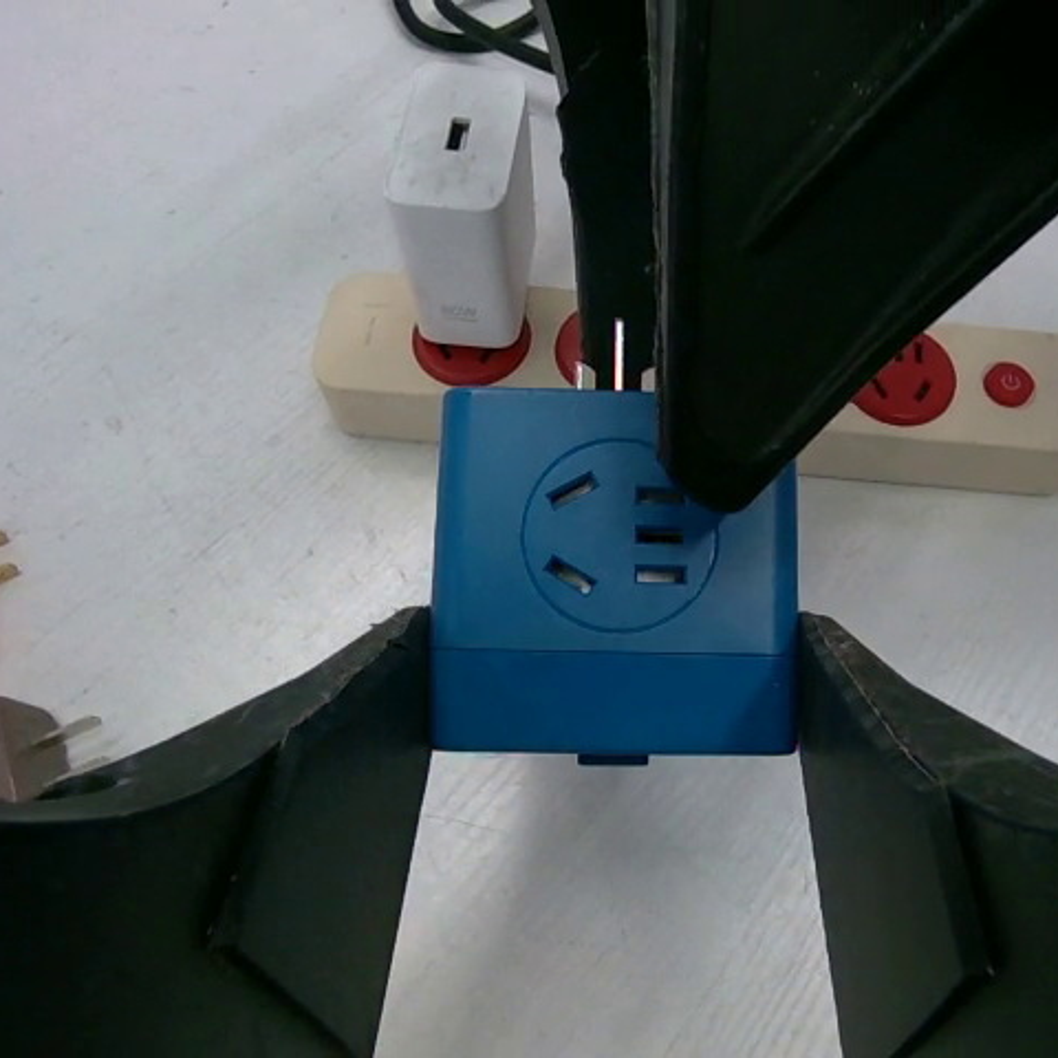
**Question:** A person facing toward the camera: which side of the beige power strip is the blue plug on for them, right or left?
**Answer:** Right.

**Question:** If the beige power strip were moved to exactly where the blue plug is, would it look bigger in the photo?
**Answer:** Yes.

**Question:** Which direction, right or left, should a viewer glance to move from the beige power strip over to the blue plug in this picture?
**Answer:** Left.

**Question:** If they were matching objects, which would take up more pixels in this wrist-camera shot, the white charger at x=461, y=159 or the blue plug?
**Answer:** The blue plug.

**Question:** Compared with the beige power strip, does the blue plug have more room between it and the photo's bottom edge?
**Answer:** No.

